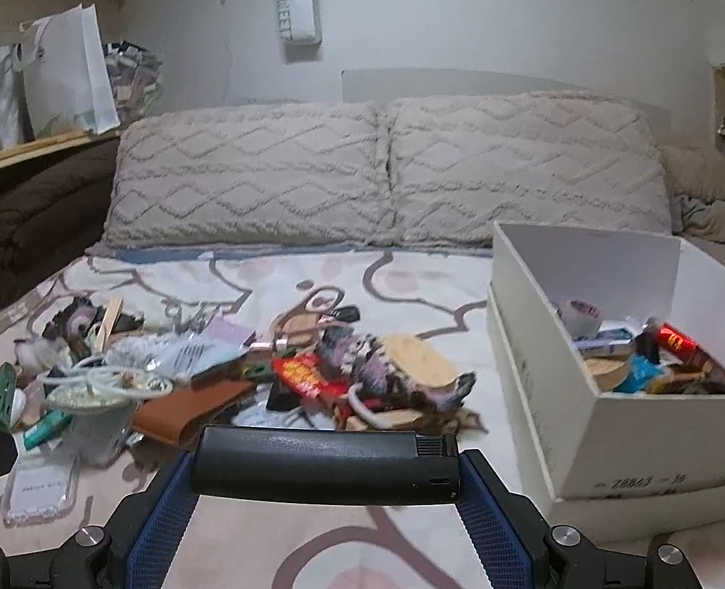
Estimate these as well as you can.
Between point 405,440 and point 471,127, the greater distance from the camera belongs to point 471,127.
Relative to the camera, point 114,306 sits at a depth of 458 mm.
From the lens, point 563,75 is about 1067 mm away.
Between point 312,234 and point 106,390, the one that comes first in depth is point 106,390.
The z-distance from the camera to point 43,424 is 274 mm.
